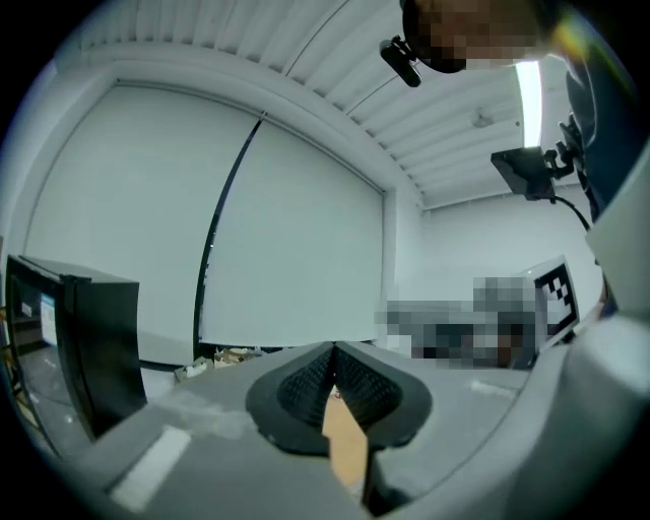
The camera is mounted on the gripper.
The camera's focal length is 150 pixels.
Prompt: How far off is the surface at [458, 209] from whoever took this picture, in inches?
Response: 78.8 in

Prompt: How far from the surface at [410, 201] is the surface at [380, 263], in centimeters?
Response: 119.3 cm

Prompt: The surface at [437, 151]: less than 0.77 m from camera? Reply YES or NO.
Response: NO

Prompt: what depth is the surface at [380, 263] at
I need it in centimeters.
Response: 182.6 cm

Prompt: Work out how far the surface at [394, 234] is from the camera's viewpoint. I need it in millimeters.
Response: 1782 mm

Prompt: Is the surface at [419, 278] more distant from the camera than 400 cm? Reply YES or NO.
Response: NO

